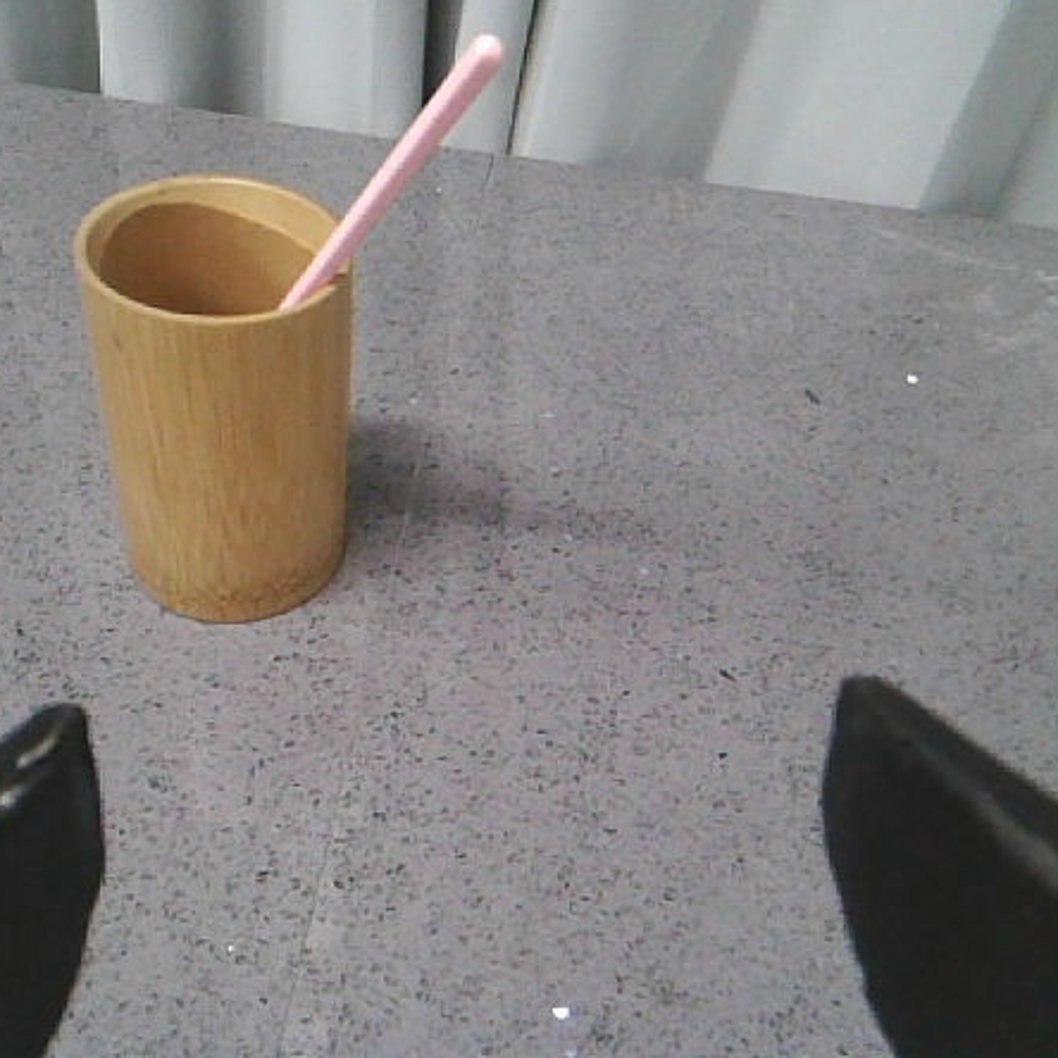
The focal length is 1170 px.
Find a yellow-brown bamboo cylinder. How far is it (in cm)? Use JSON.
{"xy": [220, 389], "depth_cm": 33.3}
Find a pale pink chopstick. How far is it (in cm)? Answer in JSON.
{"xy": [475, 67], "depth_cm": 27.2}
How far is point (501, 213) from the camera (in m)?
0.630
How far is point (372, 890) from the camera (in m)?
0.339
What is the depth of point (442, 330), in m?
0.548
